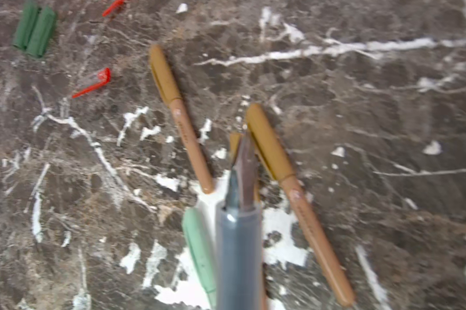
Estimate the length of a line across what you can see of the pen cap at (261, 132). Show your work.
True span ≈ 5.6 cm
Opposite edges: (249, 107), (284, 178)
Span in pixels = sqrt((284 - 249)^2 + (178 - 107)^2) = 79 px
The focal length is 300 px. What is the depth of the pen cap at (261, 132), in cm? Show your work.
Depth = focal length * true span / span in pixels = 300 * 5.6 / 79 = 21.3 cm
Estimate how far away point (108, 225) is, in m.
0.266
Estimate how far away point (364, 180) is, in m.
0.188
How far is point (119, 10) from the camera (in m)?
0.306
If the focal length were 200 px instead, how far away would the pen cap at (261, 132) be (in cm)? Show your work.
Depth = focal length * true span / span in pixels = 200 * 5.6 / 79 = 14.2 cm
